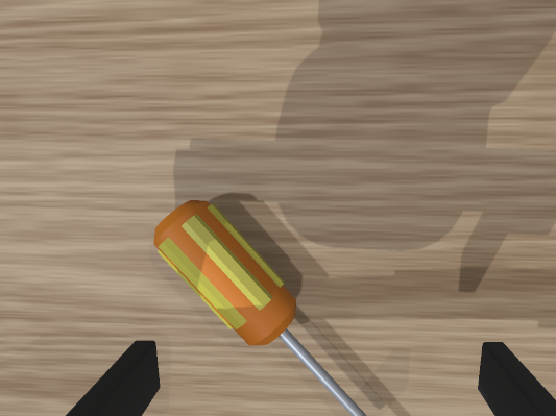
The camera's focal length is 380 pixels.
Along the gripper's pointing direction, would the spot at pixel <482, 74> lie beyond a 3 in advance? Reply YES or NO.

NO

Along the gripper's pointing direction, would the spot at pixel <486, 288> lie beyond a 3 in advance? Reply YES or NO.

NO

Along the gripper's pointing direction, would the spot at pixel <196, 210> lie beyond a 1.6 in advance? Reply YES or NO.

NO

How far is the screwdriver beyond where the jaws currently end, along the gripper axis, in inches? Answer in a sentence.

Counting only the direction the gripper points, the screwdriver is ahead of the jaw tips by 0.6 in.

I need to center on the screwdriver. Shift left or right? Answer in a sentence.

The screwdriver lies to the gripper's left.

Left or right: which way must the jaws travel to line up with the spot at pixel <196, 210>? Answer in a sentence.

The spot at pixel <196, 210> lies to the gripper's left.

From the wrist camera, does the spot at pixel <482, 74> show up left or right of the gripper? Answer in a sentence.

From the hand's current position, the spot at pixel <482, 74> is to the right.

